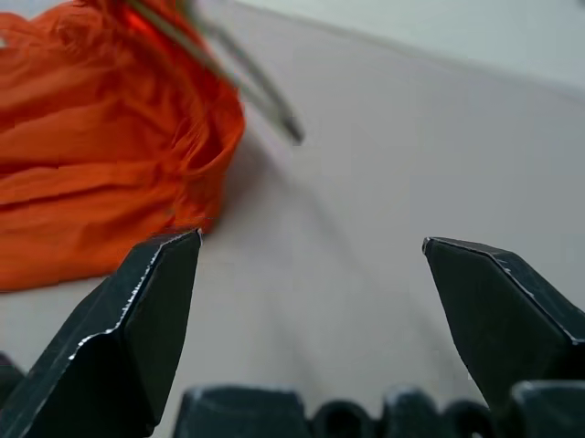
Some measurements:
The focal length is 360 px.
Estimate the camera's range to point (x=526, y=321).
2.5 inches
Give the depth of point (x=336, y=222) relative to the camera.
8.6 inches
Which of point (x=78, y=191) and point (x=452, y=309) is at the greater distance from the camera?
Point (x=78, y=191)
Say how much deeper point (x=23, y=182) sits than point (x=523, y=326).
6.7 inches
